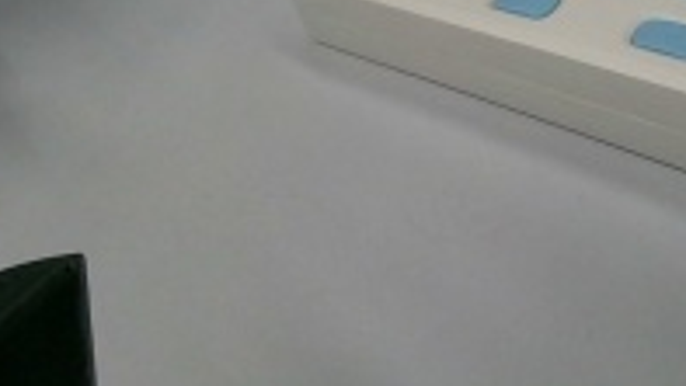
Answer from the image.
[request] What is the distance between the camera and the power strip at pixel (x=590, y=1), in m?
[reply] Estimated at 0.203 meters.
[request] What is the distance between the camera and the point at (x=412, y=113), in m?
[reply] Estimated at 0.237 meters.
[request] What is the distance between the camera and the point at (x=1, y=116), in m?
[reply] Estimated at 0.305 meters.
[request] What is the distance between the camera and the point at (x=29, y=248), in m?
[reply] Estimated at 0.247 meters.
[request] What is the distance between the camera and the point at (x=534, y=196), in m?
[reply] Estimated at 0.201 meters.
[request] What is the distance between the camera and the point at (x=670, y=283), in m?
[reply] Estimated at 0.173 meters.
